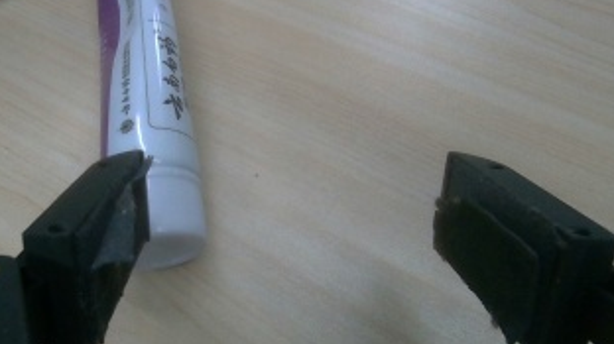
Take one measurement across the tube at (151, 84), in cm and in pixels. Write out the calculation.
Physical span ≈ 2.6 cm
Endpoints: (103, 93), (182, 80)
Apparent span = sqrt((182 - 103)^2 + (93 - 80)^2) = 80 px
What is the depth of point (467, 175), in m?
0.083
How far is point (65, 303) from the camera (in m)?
0.064
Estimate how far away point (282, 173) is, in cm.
14.6
